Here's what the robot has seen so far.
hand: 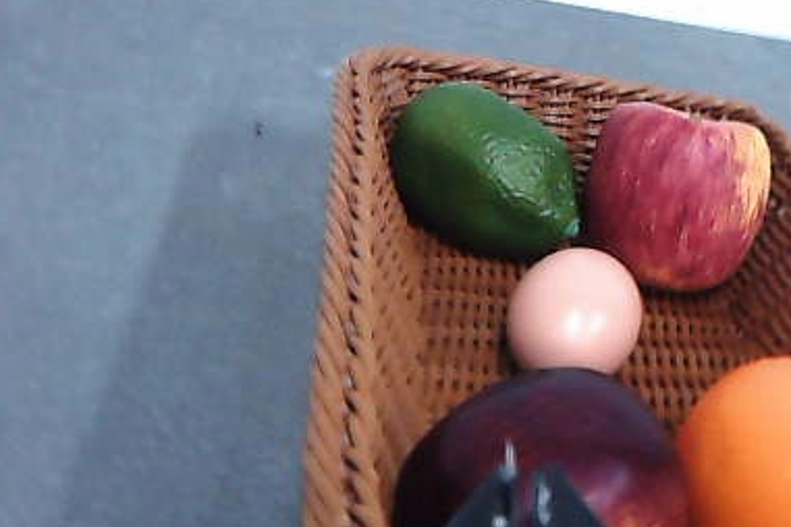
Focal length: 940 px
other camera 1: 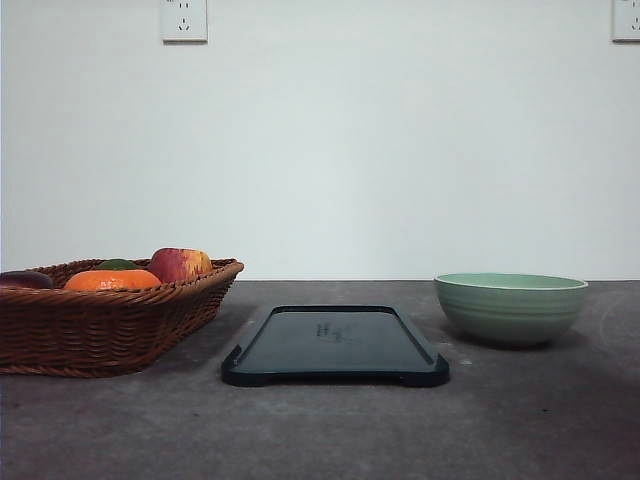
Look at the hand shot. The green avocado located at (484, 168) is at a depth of 34.9 cm.
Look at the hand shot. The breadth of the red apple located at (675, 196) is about 6.8 cm.
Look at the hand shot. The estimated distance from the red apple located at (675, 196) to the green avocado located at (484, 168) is 7.1 cm.
